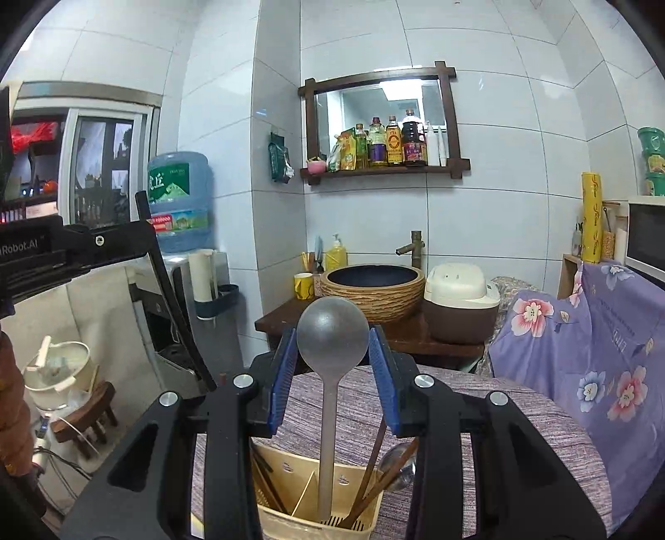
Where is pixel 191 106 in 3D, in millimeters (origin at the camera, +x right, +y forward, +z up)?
(-692, 917, 786)

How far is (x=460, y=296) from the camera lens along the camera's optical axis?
23.84 inches

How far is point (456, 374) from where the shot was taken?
50.9cm

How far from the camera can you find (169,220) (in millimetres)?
768

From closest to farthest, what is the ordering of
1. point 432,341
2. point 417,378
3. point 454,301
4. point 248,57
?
point 417,378
point 454,301
point 432,341
point 248,57

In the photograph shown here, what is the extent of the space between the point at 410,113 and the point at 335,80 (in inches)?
16.70

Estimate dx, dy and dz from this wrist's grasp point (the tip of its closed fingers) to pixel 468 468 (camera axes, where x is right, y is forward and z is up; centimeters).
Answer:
(20.7, 13.1, -27.3)

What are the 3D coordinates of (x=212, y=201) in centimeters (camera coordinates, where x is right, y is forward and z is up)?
(-50.6, 95.7, 27.7)

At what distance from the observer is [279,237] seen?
3.483 ft

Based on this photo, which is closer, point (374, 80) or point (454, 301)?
point (454, 301)

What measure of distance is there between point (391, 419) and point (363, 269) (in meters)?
1.014

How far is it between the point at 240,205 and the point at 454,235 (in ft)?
2.918

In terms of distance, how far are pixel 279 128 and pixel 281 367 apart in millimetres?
1135

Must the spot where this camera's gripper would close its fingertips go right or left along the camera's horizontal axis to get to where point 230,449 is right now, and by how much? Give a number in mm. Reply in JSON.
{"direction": "left", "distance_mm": 26}

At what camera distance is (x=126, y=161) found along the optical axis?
78.3 cm

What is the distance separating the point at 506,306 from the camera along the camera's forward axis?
0.675m

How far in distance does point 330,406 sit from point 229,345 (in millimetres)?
1034

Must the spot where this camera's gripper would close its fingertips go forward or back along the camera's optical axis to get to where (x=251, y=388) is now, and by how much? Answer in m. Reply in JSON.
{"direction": "back", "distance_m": 0.057}

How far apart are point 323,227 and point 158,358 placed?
100.7 centimetres

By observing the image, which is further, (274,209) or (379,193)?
(379,193)

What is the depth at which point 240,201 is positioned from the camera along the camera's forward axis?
2.963ft

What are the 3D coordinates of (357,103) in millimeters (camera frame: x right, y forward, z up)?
(114, 1045, 794)

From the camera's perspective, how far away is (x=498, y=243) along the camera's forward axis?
0.950 meters

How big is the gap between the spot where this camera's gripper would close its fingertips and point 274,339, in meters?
0.929

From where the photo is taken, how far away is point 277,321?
0.911 metres

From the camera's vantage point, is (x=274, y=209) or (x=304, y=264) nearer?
(x=274, y=209)

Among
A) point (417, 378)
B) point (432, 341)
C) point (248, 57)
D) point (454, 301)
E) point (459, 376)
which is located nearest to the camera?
point (417, 378)
